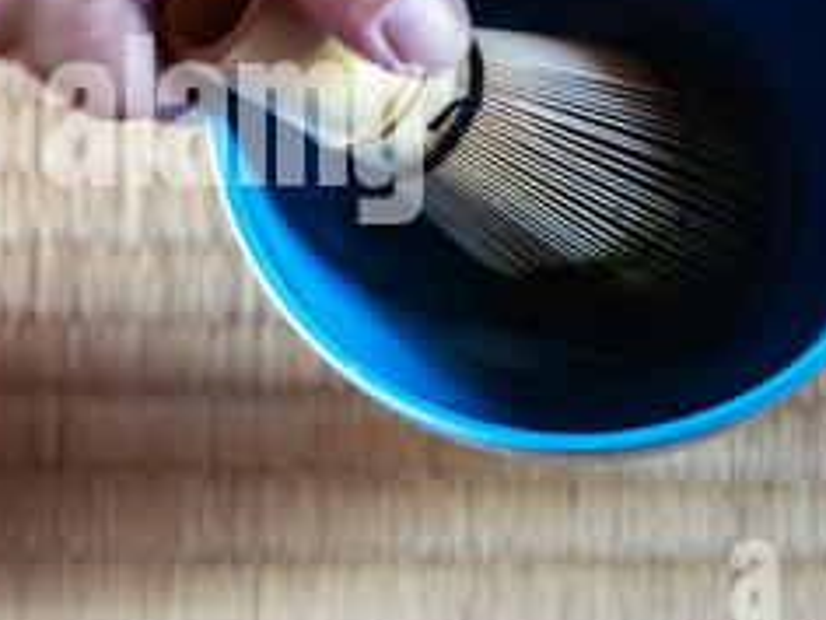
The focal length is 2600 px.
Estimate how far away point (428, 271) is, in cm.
47.2
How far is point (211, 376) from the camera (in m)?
0.50
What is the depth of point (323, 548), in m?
0.49
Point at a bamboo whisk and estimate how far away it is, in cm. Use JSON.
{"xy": [516, 145], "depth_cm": 45.5}
